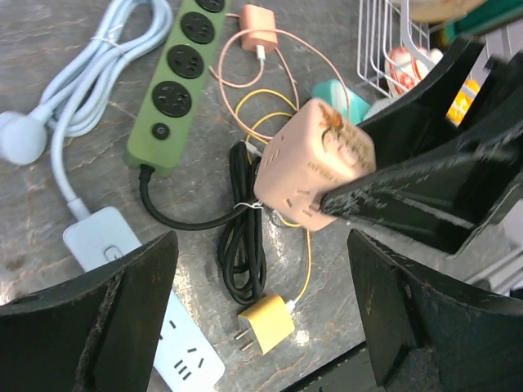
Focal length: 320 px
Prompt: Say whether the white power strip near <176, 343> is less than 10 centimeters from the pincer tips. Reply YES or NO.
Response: NO

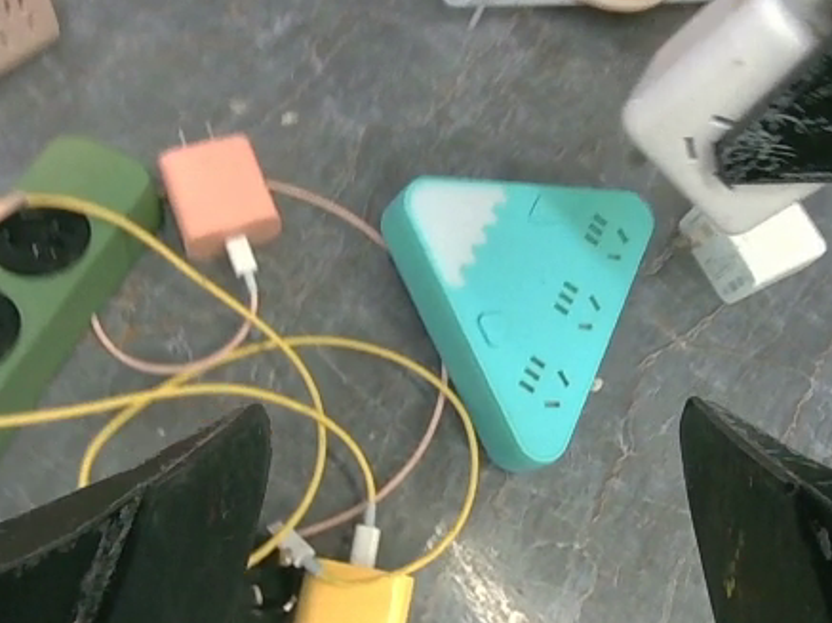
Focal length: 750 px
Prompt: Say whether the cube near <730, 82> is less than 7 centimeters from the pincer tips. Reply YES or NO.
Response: NO

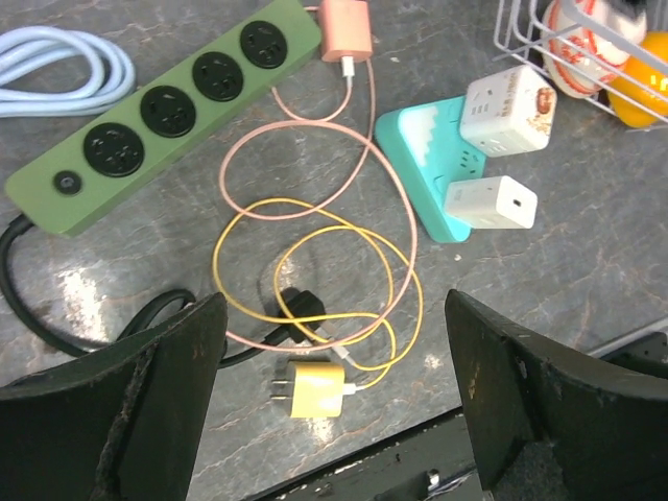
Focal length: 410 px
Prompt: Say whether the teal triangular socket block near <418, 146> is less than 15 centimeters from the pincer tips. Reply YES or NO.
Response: NO

